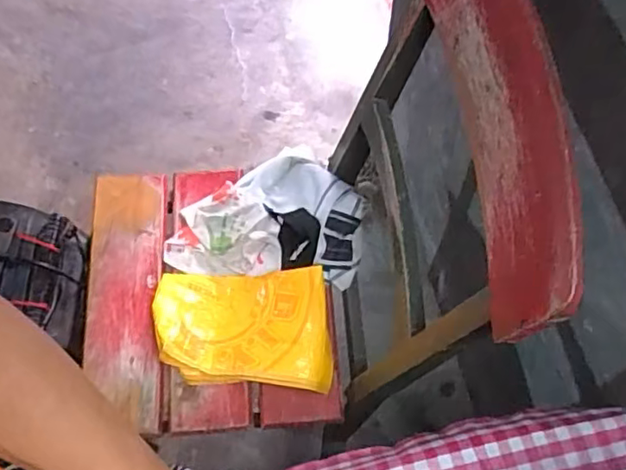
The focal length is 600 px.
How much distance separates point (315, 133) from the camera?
1441mm

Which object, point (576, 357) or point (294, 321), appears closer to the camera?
point (576, 357)

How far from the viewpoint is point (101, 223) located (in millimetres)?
919

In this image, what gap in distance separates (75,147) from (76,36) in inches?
13.75

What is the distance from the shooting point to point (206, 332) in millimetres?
845

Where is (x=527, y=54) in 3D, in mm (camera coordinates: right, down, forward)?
(179, -150, 498)

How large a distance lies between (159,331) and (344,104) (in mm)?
819

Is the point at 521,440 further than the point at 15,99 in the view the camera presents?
No

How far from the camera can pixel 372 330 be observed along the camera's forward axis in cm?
130.7

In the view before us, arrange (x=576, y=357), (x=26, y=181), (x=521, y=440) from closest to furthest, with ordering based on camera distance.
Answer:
(x=521, y=440)
(x=576, y=357)
(x=26, y=181)

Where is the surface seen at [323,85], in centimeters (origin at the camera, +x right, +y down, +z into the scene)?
(2.5, -36.6, 146.2)

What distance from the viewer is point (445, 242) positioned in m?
1.183

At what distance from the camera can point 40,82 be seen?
155.5cm

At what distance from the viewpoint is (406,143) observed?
1180 mm

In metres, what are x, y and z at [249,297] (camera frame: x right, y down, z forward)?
(-0.092, 0.090, 0.858)

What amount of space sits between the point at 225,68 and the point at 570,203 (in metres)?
1.229

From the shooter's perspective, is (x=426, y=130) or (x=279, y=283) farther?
(x=426, y=130)

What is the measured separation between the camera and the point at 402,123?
46.13 inches

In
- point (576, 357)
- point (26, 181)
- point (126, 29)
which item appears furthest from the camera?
point (126, 29)

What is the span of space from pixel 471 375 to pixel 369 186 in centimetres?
47.7

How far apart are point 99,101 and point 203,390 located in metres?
0.968

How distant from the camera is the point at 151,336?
2.822 feet

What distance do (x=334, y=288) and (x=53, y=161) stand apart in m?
0.905
